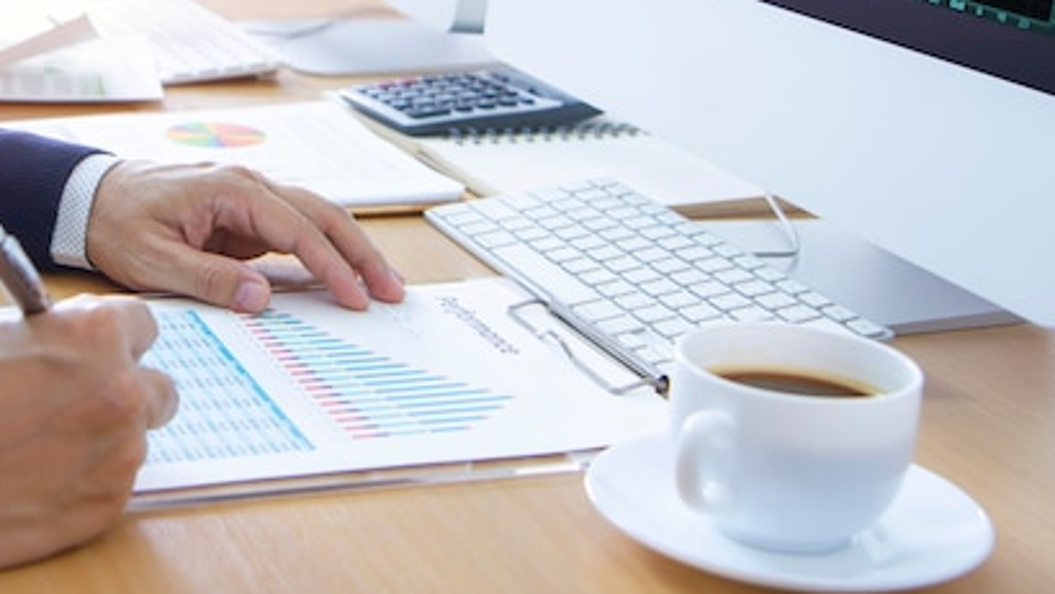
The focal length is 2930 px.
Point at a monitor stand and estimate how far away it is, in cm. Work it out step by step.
Location: (868, 279)
Edges: (703, 219), (1017, 322)
Apparent size = sqrt((1017 - 703)^2 + (322 - 219)^2) = 330 px
Physical size ≈ 13.4 cm
Distance from the camera = focal length * physical size / apparent size = 2930 * 13.4 / 330 = 119.0 cm
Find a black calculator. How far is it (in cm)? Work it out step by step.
Location: (467, 101)
Edges: (343, 99), (598, 111)
Apparent size = sqrt((598 - 343)^2 + (111 - 99)^2) = 255 px
Physical size ≈ 12.3 cm
Distance from the camera = focal length * physical size / apparent size = 2930 * 12.3 / 255 = 141.3 cm
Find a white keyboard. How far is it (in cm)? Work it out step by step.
Location: (629, 268)
Edges: (428, 212), (886, 335)
Apparent size = sqrt((886 - 428)^2 + (335 - 212)^2) = 474 px
Physical size ≈ 18.9 cm
Distance from the camera = focal length * physical size / apparent size = 2930 * 18.9 / 474 = 116.8 cm
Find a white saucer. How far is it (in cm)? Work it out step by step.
Location: (853, 569)
Edges: (590, 497), (986, 554)
Apparent size = sqrt((986 - 590)^2 + (554 - 497)^2) = 400 px
Physical size ≈ 13.1 cm
Distance from the camera = focal length * physical size / apparent size = 2930 * 13.1 / 400 = 96.0 cm
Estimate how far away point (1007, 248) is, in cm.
105.8
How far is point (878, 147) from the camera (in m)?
1.111
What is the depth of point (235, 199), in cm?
115.6
